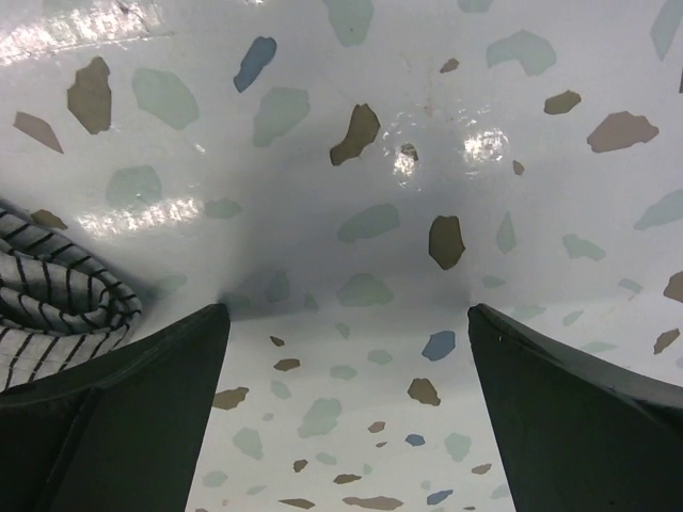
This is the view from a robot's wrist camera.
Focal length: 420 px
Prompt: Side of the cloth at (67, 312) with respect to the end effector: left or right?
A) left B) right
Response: A

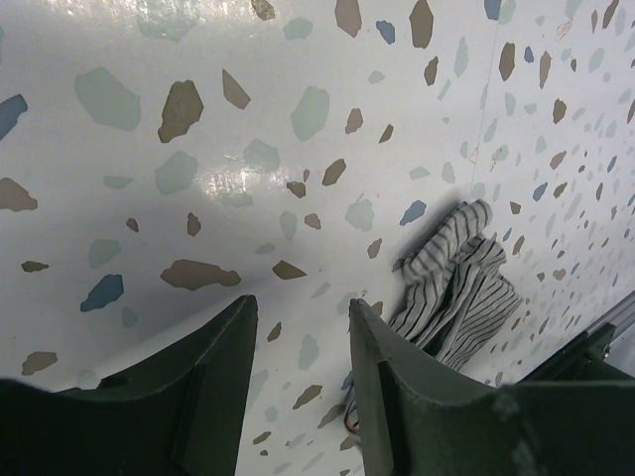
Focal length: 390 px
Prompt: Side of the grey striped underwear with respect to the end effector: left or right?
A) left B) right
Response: B

